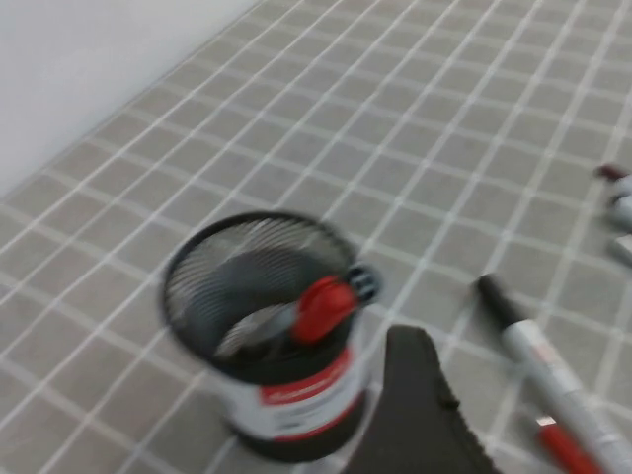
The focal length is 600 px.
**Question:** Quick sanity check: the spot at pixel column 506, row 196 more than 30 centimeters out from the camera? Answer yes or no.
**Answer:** Yes

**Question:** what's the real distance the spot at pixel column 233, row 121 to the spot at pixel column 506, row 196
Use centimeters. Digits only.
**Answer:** 24

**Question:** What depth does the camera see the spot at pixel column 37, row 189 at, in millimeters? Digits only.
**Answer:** 481

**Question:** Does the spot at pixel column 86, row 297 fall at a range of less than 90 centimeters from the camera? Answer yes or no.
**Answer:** Yes

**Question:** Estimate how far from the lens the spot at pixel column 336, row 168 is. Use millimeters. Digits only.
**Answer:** 461

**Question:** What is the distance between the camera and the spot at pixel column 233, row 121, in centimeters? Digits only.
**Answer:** 52

